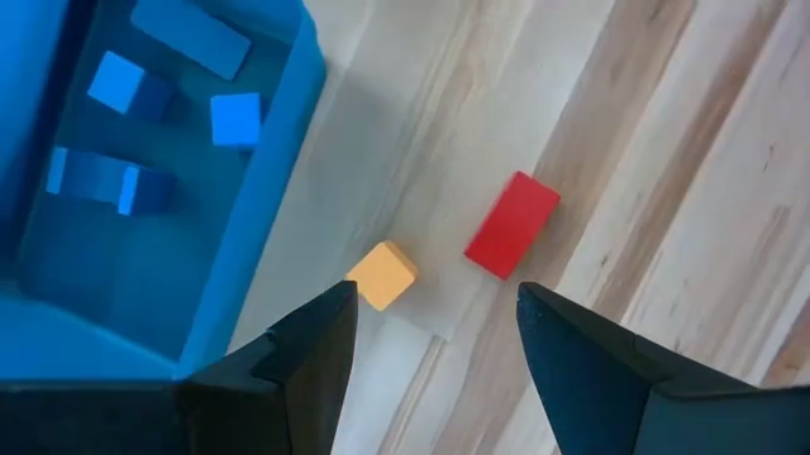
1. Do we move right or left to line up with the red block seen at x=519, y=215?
Right, judging by the image.
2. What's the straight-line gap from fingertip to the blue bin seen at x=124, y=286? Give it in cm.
It measures 27.2 centimeters.
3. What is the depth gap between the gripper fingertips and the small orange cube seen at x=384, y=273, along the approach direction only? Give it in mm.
115 millimeters ahead.
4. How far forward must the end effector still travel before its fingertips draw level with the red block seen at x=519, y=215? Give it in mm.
The red block seen at x=519, y=215: 133 millimeters.
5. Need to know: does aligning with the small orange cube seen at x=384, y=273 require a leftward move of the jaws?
Yep.
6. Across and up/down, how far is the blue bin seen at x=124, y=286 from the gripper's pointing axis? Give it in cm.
It's 20.8 centimeters left and 7.8 centimeters down.
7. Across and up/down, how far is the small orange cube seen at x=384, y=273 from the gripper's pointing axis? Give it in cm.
Shift 2.4 centimeters left and 4.7 centimeters down.
